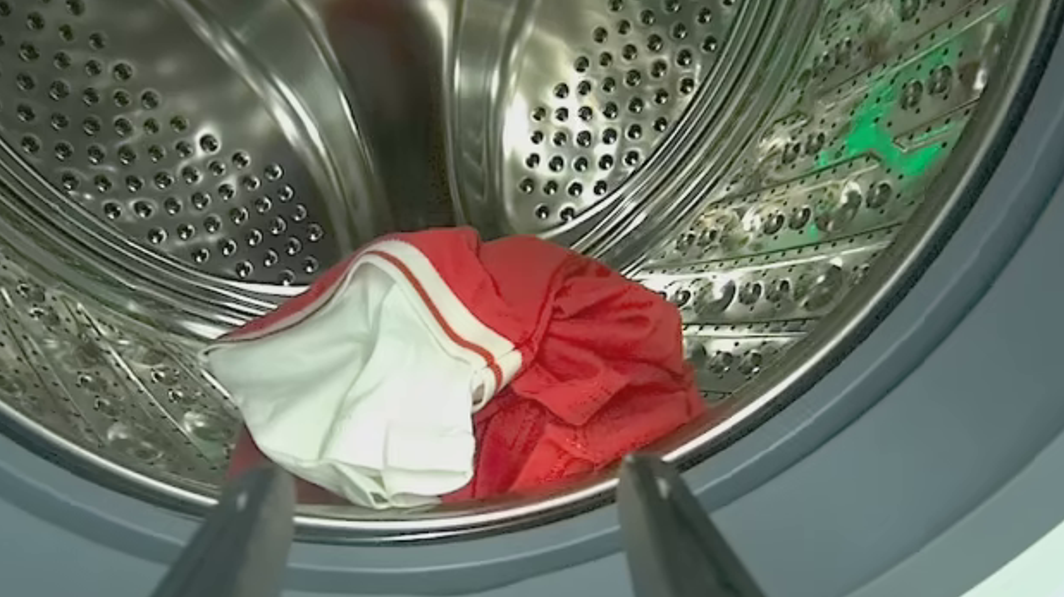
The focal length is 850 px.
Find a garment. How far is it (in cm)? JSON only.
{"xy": [463, 374], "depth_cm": 27.7}
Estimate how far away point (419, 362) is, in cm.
27.7
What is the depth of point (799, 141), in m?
0.426
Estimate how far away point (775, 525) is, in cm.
21.5
